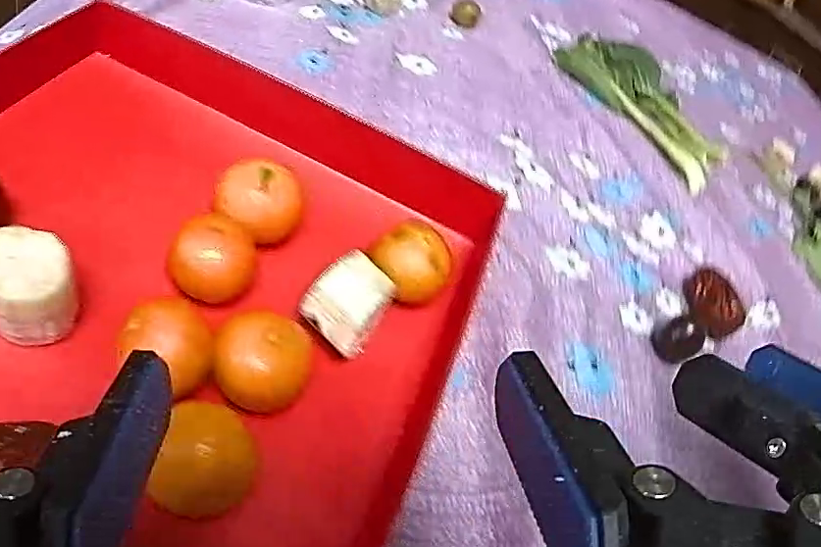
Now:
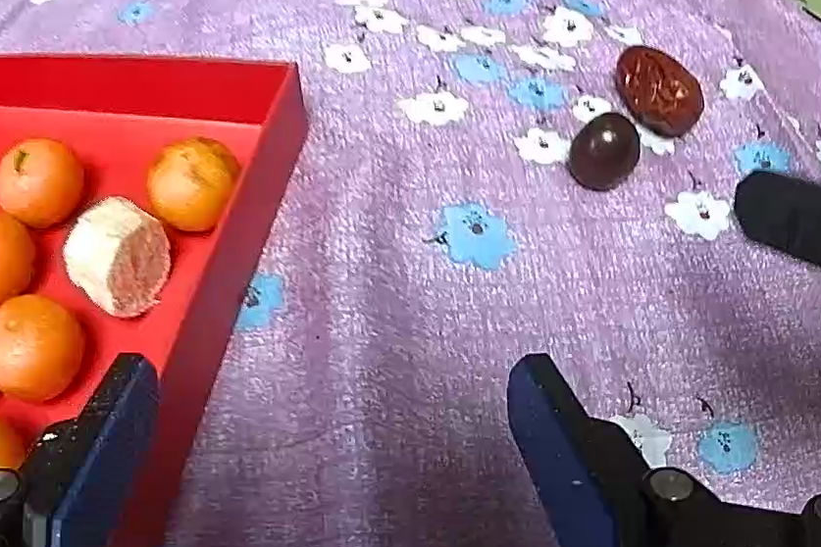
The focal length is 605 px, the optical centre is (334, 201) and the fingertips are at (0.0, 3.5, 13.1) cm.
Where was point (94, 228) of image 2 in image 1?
[356, 277]
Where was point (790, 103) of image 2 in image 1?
[790, 339]
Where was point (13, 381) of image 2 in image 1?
[257, 390]
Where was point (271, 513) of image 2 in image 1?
[450, 542]
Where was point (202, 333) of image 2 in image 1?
[428, 394]
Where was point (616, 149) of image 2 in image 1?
[689, 339]
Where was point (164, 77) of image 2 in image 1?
[383, 153]
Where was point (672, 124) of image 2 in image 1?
[718, 331]
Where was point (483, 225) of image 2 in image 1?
[597, 364]
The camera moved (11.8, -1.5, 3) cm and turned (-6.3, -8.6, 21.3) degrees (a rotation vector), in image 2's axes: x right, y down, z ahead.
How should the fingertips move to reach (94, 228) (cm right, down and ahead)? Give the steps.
Same point in image 1: (356, 277)
Lens distortion: small
Without the rotation = (356, 277) rotated by (6.3, 8.6, -21.3) degrees = (460, 182)
Shift in x = 460 - 94 = 366 px
Pixels from centre = 460 - 334 = 126 px
Depth = (focal length × move right - pixels from centre × move ahead) / shift = (605 × 11.8 - 126 × 3) / 366 = (7139 - 378) / 366 = 6761 / 366 = 18.5 cm
Right of the camera ≈ -7.8 cm
Down from the camera ≈ 0.9 cm
Offset = (right, down, depth) - fingertips = (-7.8, 0.9, 18.5) - (0.0, 3.5, 13.1) = (-7.8, -2.6, 5.4) cm
Between the fingers? no
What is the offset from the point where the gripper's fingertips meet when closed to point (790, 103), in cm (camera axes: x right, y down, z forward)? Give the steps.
Same point in image 1: (790, 339)
Lens distortion: too large to triangulate
Depth by eye ≈ 21.6 cm
Right of the camera ≈ 20.9 cm
Down from the camera ≈ -4.5 cm
Offset = (right, down, depth) - fingertips = (20.9, -4.5, 21.6) - (0.0, 3.5, 13.1) = (20.9, -8.0, 8.5) cm
Between the fingers? no
